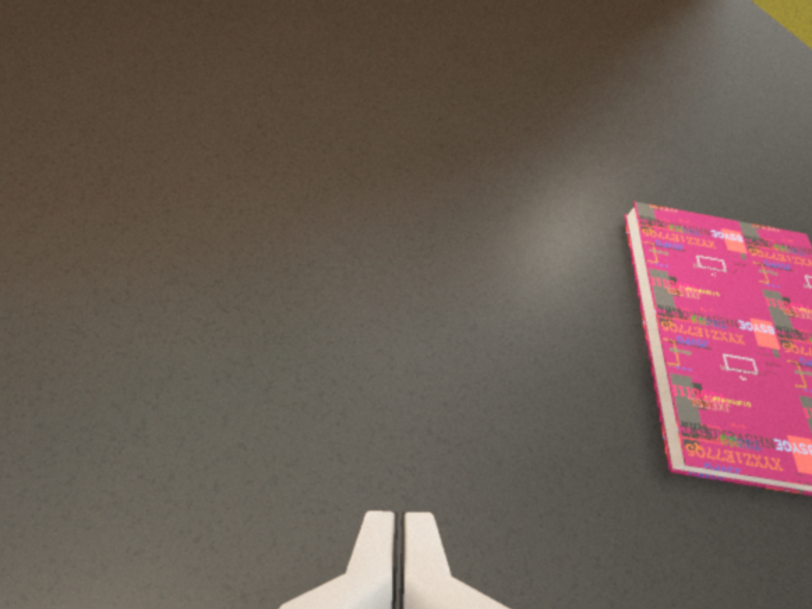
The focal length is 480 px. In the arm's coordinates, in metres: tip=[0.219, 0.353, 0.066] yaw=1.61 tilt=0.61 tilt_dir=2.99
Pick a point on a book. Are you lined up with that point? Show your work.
Book: at (741, 349)
Where the gripper would land, going straight down: (367, 581)
Error right in the image ~ 0.218 m
Error up in the image ~ 0.132 m
Image right, in the arm's axes = (cos(yaw), sin(yaw)) = (cos(1.61), sin(1.61)) = (-0.039, 0.999)
Image up, in the arm's axes = (-sin(yaw), cos(yaw)) = (-0.999, -0.039)
Move = error right * image right + error up * image up = 0.218 * (-0.039, 0.999) + 0.132 * (-0.999, -0.039) = (-0.140, 0.213) m
Goal = tip + move = (0.219, 0.353) + (-0.140, 0.213) = (0.079, 0.566) m
Length of the move = sqrt((-0.140)**2 + 0.213**2) = 0.255 m
Lined up (within 0.02 m)? 0.255 >= 0.02, so no
